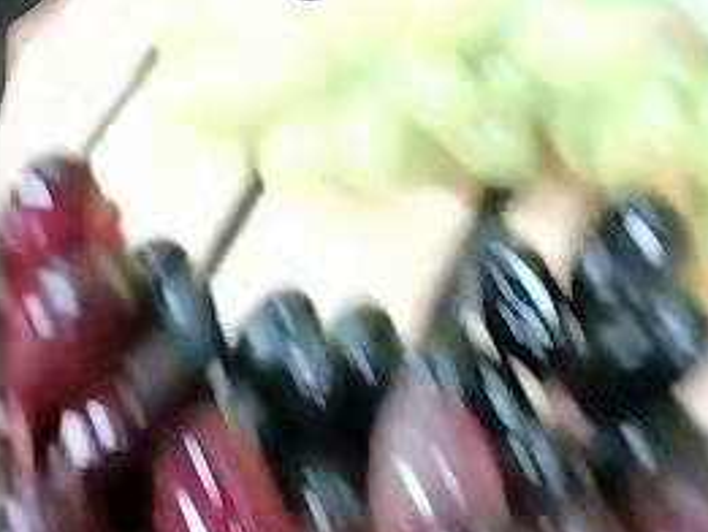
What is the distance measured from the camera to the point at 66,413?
0.515 ft

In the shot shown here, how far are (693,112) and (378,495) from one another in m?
0.117

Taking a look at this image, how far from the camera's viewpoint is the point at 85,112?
1.047ft

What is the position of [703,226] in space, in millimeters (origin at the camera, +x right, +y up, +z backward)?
(80, 11, -220)

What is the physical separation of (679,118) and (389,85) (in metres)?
0.072

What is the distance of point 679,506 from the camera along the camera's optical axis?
0.511ft

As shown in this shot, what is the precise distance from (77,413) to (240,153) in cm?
15.0

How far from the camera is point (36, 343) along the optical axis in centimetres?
15.4

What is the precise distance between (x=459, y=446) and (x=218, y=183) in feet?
0.538

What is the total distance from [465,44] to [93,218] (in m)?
0.108

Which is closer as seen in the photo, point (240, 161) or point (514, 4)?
point (514, 4)

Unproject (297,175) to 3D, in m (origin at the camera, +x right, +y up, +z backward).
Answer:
(-0.017, 0.028, -0.260)

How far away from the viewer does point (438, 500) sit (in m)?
0.145

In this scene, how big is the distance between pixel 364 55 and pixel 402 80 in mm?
14

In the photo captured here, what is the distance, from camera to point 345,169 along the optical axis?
25.4cm

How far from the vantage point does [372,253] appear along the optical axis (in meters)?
0.269

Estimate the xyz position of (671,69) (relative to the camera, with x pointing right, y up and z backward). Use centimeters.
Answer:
(7.1, 4.6, -20.8)

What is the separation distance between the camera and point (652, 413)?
0.594ft

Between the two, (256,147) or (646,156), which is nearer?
(646,156)

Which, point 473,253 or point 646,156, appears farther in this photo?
point 473,253

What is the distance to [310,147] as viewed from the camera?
0.257m
